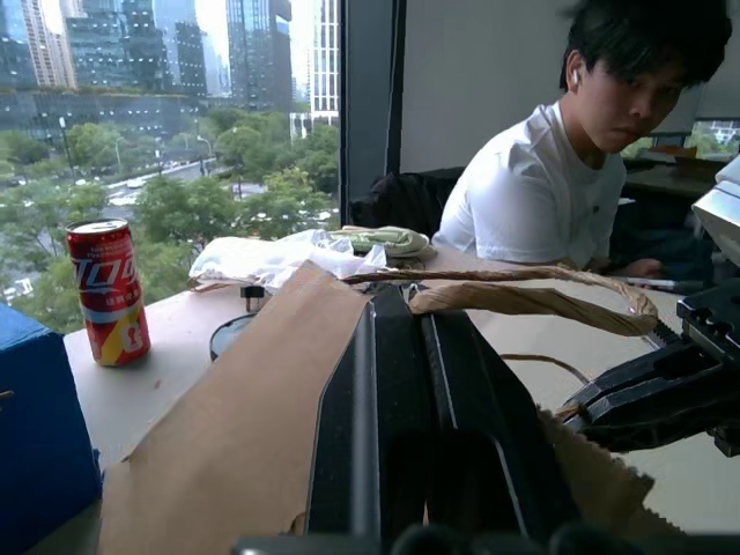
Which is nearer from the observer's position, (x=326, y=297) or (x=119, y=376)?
(x=326, y=297)

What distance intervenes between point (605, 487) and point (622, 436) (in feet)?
0.383

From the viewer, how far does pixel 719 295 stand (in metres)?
0.178

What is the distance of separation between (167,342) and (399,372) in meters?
0.479

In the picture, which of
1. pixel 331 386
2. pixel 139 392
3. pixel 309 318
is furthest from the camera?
pixel 139 392

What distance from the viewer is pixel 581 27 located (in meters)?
0.736

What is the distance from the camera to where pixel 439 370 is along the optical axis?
66 mm

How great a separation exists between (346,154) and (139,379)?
33.42 inches

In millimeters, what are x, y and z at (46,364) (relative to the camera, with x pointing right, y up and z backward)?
(-177, -45, -248)

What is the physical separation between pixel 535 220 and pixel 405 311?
33.58 inches

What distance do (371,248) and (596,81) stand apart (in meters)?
0.473

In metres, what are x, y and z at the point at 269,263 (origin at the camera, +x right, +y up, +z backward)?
(-0.131, 0.025, -0.600)

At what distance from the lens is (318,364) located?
0.400ft

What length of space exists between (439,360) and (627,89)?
33.08 inches

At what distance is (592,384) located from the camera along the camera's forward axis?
183 millimetres

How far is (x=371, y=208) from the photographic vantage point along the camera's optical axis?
93.3 centimetres

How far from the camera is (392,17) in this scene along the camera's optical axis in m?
1.058

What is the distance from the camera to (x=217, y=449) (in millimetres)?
125

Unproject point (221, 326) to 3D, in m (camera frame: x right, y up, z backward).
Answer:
(-0.164, -0.049, -0.504)

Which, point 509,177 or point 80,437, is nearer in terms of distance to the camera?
point 80,437

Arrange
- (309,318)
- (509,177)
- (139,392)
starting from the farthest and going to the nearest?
1. (509,177)
2. (139,392)
3. (309,318)

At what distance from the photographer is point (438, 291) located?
79mm
